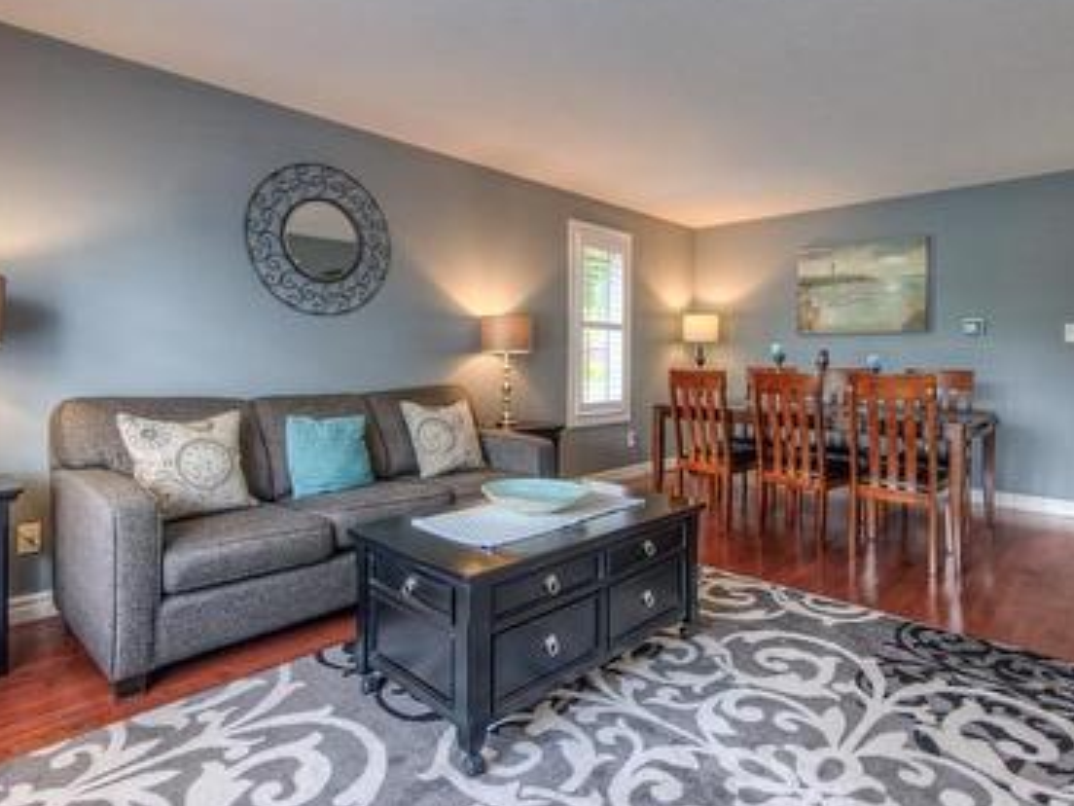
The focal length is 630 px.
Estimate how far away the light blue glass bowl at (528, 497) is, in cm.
226.3
